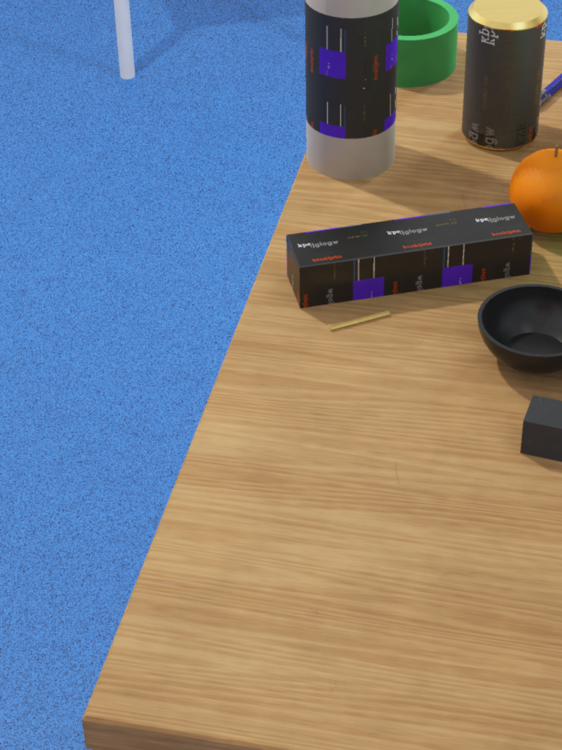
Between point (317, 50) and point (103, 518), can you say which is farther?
point (103, 518)

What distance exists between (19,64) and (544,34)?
2030mm

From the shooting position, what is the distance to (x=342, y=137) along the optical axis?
1.410 m

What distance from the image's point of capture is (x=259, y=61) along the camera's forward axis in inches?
128.90

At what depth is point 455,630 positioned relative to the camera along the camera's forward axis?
1.035 meters

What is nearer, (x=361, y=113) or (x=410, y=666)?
(x=410, y=666)

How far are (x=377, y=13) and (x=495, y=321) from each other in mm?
276

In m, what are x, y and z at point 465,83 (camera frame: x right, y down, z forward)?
(0.158, -0.249, 1.454)

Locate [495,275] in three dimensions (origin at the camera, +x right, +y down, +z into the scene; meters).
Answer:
(0.166, -0.077, 1.316)

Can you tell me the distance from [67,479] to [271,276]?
108.5cm

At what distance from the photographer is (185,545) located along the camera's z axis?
1098mm

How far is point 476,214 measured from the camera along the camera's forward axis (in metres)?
1.321

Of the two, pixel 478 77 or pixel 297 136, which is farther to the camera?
pixel 297 136

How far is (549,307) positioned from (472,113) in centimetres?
26.3

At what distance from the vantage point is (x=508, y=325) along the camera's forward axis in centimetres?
125.7

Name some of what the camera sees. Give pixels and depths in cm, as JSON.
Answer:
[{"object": "box", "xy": [408, 255], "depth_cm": 128.5}, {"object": "can", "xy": [503, 72], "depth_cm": 141.4}]

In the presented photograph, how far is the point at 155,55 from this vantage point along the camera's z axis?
3300mm

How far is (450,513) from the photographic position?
111.6cm
